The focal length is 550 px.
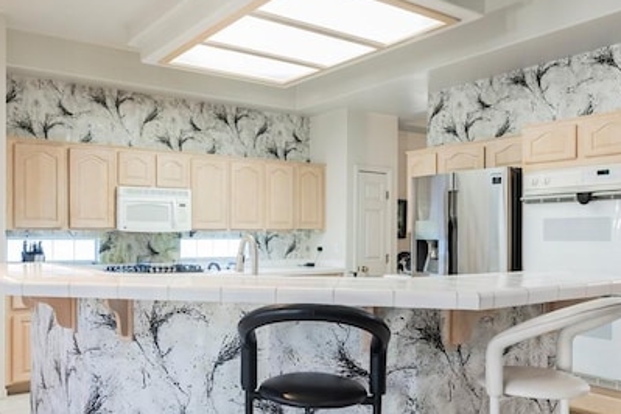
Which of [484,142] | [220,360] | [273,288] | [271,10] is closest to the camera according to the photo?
[273,288]

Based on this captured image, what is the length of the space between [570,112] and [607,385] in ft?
6.45

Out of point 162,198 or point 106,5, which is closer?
point 106,5

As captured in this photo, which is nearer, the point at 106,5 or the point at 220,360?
the point at 220,360

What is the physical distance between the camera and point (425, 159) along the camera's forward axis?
5166 mm

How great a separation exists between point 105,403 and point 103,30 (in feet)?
10.8

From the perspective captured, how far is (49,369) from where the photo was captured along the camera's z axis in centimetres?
272

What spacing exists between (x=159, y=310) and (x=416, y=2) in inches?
92.5

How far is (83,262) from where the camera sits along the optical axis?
483 centimetres

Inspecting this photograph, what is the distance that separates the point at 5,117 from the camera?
13.3 feet

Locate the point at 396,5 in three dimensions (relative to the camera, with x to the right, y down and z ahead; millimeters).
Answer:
(480, -1163, 3371)

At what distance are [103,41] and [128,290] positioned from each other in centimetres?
352

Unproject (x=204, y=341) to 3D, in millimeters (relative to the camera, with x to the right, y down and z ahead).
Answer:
(-426, 541, 2161)

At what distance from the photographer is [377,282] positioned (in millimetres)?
2041

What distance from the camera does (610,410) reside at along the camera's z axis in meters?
3.68

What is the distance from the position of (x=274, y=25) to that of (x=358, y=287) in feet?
6.99

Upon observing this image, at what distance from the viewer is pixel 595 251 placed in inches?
148

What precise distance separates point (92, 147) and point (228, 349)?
10.3ft

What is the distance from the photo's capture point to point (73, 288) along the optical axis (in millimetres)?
1845

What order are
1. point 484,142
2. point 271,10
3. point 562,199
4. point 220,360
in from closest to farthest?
point 220,360
point 271,10
point 562,199
point 484,142

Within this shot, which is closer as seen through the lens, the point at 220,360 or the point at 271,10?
the point at 220,360

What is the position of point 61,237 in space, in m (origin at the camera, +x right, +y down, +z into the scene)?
(-2.23, 0.27, 4.71)

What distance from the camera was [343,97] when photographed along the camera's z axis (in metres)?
5.62
